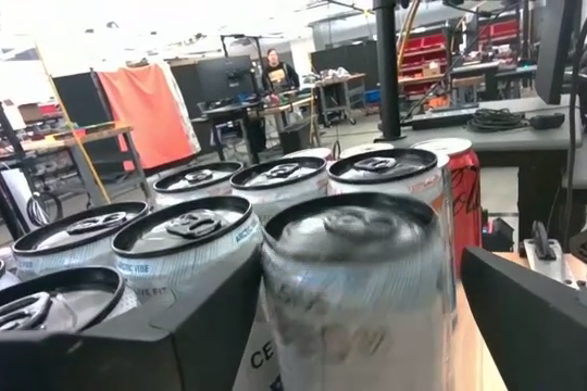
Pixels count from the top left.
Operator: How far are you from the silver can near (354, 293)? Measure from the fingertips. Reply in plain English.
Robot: Around 2.4 centimetres, I'd say.
